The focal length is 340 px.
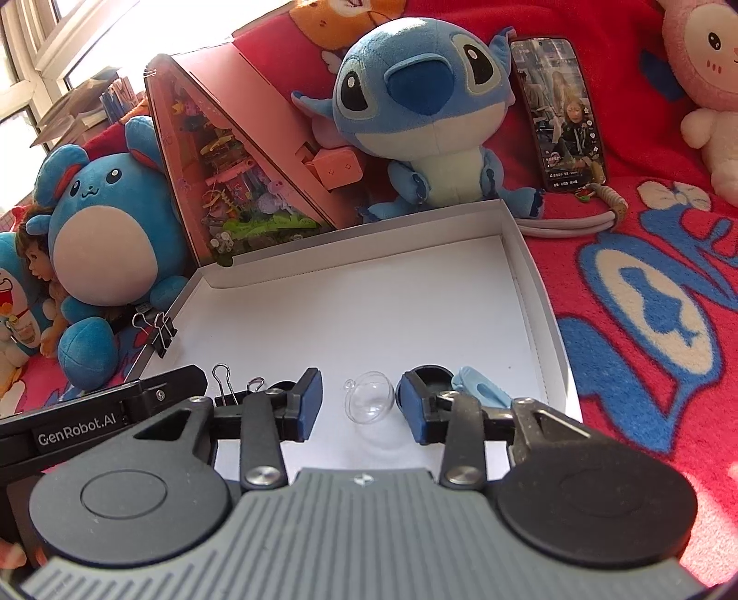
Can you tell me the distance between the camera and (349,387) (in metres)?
0.205

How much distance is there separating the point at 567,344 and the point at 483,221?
0.401ft

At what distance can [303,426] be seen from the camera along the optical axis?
9.5 cm

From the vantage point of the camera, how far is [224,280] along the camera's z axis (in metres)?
0.336

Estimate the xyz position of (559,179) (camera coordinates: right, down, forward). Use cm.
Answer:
(19.5, -11.5, 29.2)

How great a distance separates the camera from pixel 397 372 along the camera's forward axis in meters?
0.202

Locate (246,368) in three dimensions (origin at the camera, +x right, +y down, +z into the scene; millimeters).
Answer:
(-90, 56, 245)

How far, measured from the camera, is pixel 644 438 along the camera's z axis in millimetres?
118

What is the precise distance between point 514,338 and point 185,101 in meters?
0.317

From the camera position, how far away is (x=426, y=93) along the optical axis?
0.677 ft

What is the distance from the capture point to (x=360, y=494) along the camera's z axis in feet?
0.169

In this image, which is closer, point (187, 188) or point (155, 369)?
point (155, 369)

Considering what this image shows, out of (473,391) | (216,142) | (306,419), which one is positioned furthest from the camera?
(216,142)

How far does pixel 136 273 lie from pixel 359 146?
268mm

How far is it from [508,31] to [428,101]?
0.162 meters

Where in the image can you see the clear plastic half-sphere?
(369, 401)

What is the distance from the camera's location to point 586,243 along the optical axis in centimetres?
22.7

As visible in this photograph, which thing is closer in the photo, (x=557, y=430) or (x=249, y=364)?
(x=557, y=430)

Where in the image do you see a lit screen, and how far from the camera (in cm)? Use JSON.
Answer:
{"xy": [558, 110], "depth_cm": 26.7}
